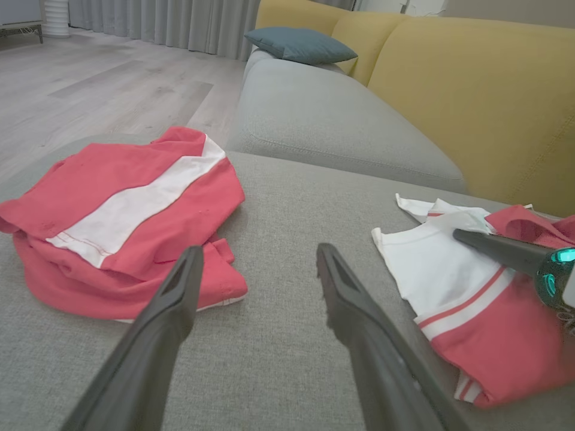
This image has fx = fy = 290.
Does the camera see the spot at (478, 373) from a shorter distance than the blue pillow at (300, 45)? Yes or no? yes
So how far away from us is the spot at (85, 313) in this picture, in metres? Somewhere near 0.168 metres.
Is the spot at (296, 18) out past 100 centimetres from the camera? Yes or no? yes
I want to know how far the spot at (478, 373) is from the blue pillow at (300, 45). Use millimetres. Close to 1667 millimetres.
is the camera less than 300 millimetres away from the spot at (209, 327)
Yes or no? yes
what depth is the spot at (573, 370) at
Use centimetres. The camera is 21.0 centimetres from the spot at (573, 370).
